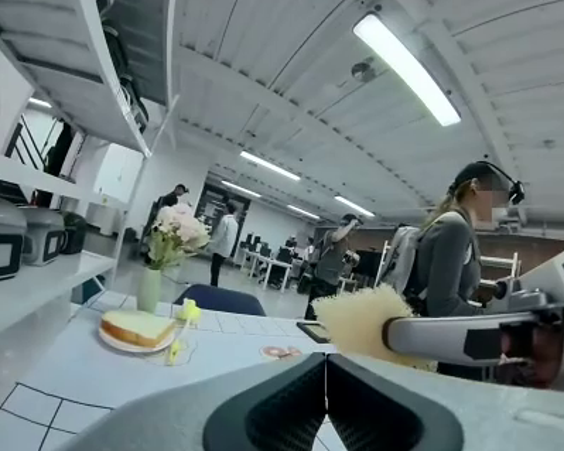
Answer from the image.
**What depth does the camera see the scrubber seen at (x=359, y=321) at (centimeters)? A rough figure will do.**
approximately 13 centimeters

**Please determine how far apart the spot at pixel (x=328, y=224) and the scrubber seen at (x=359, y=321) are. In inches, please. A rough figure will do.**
approximately 198 inches

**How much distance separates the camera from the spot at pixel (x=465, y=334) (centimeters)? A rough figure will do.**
approximately 9 centimeters

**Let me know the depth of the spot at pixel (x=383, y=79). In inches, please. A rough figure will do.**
approximately 71 inches

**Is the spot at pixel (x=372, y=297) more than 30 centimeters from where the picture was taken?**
no

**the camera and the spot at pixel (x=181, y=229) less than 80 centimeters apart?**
yes

